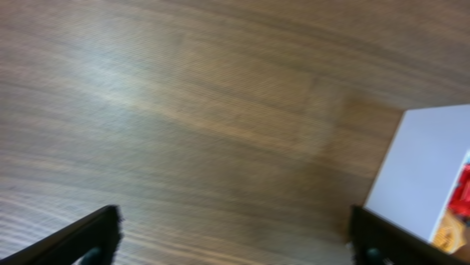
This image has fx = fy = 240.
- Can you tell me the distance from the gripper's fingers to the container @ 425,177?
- 0.229 meters
